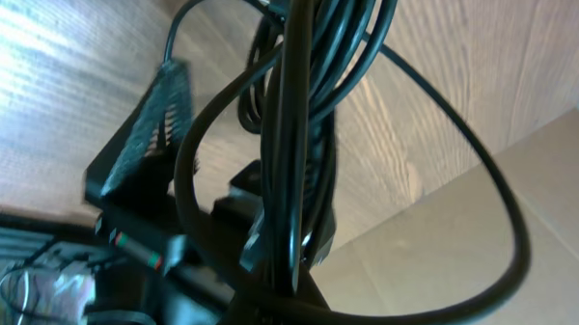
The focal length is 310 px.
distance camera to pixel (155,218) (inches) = 5.9
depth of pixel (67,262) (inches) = 14.7
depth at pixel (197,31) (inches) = 9.5
